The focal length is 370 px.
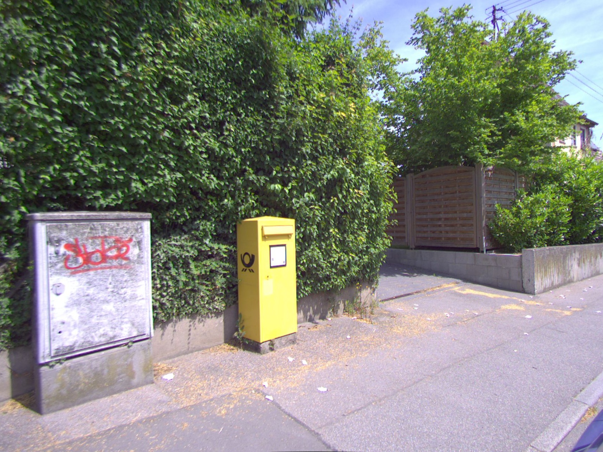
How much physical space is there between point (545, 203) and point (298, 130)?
22.4ft

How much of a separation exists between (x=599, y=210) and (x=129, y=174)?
1129 cm

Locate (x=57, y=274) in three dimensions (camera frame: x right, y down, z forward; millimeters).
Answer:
(-1663, 315, 2628)

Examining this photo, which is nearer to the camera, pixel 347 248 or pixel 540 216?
pixel 347 248

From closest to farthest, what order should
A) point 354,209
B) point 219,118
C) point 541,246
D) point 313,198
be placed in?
point 219,118, point 313,198, point 354,209, point 541,246

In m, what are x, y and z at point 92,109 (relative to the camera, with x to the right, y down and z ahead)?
(-1.60, -0.86, 2.93)

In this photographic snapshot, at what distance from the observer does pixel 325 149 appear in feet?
15.1

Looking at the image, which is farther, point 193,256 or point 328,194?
point 328,194

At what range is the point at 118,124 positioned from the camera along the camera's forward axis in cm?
301

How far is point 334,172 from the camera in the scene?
4473 millimetres

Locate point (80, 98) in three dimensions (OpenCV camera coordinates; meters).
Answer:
(-1.65, -0.92, 2.86)

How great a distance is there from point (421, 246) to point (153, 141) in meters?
8.49

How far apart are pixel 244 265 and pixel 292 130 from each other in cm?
152

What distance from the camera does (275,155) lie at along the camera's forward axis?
13.7 feet

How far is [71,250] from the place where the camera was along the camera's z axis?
2683 mm

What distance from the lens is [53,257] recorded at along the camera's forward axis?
8.61 feet

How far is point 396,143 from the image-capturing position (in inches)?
400

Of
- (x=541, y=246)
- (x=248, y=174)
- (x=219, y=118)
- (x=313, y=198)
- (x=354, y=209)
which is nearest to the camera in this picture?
(x=219, y=118)

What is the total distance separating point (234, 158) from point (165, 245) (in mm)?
1040

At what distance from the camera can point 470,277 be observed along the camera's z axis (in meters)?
8.49

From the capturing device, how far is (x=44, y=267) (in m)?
2.61

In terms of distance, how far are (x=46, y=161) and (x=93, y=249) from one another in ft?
2.38

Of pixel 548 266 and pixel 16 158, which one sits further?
pixel 548 266
